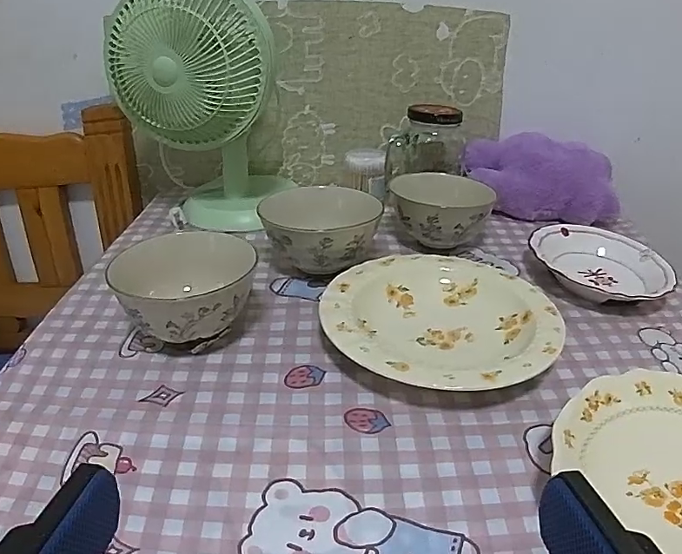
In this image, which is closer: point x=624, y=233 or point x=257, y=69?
point x=257, y=69
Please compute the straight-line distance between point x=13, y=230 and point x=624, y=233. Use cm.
102.9 centimetres
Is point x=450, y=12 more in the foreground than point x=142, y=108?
no
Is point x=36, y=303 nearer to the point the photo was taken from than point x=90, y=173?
no
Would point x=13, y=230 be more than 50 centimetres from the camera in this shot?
yes
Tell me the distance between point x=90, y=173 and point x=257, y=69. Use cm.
39.6 centimetres
